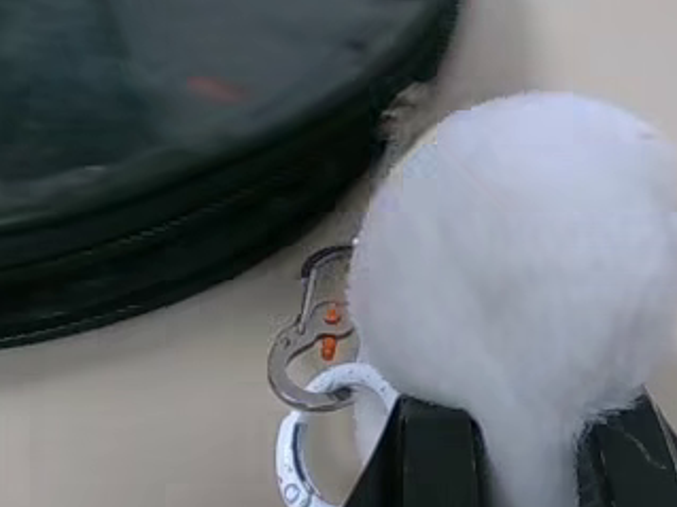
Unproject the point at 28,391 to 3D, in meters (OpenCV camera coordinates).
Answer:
(-0.046, 0.021, 0.129)

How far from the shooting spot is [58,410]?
12.7 centimetres

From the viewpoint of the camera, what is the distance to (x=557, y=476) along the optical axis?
72mm

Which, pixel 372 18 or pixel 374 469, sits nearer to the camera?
pixel 374 469

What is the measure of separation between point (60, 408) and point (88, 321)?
0.014 metres

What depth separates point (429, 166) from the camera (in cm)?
8.8

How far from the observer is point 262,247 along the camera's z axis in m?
0.141

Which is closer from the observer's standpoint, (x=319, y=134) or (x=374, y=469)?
(x=374, y=469)

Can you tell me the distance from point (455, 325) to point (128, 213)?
0.216 ft

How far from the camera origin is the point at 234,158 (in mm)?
132

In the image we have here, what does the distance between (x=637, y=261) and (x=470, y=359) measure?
0.060 ft

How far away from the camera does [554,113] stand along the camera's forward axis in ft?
0.280

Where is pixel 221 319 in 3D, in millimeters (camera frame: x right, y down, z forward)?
(-18, 11, 136)

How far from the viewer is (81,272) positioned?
133mm

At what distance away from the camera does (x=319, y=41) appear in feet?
0.491

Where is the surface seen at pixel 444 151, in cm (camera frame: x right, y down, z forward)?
(1.1, -1.0, 8.7)

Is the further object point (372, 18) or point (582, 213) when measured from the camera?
point (372, 18)

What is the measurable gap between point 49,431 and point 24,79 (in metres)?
0.056

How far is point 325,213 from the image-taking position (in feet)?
0.484

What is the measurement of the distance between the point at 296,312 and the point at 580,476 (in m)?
0.072
